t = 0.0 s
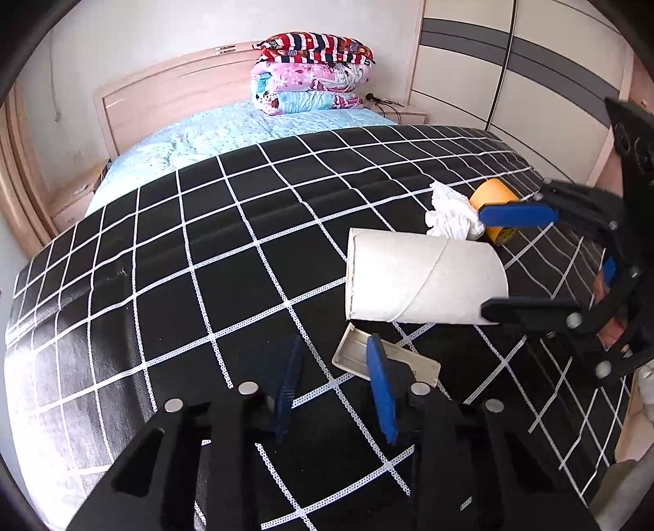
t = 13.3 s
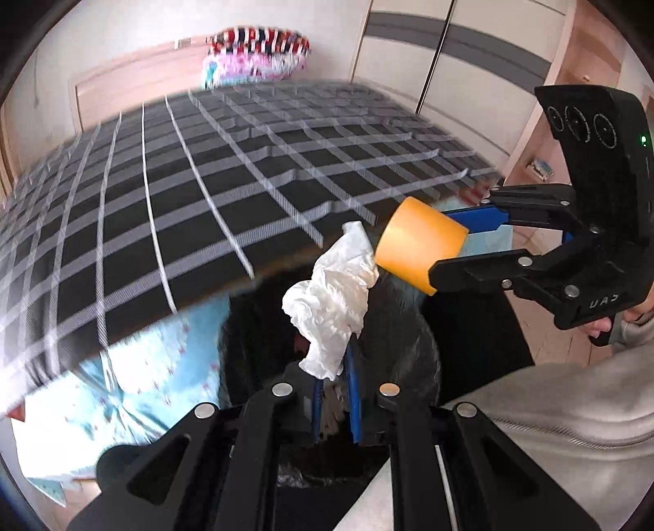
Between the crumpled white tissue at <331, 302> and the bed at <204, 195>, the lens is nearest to the crumpled white tissue.
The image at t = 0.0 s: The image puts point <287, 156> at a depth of 23.8 cm.
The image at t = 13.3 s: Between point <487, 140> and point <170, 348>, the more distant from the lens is point <487, 140>.
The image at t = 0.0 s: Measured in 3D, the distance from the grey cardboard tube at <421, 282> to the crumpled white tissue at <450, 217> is 7.2 cm.
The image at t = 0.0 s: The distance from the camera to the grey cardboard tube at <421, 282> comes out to 12.4 cm.
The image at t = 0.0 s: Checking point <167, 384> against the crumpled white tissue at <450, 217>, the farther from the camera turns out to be the crumpled white tissue at <450, 217>.
